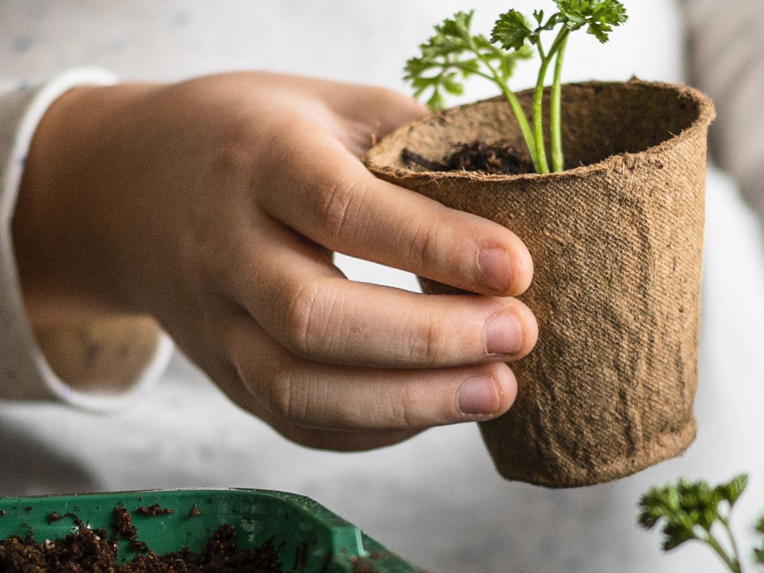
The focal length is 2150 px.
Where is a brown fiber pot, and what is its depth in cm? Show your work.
Location: (590, 273)
Edges: (566, 89), (619, 478)
Size in pixels = sqrt((619 - 566)^2 + (478 - 89)^2) = 393 px
Actual size ≈ 8.3 cm
Depth = focal length * actual size / size in pixels = 2150 * 8.3 / 393 = 45.4 cm
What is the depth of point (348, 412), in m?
0.462
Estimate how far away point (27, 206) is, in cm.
53.9
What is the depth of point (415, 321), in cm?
44.2
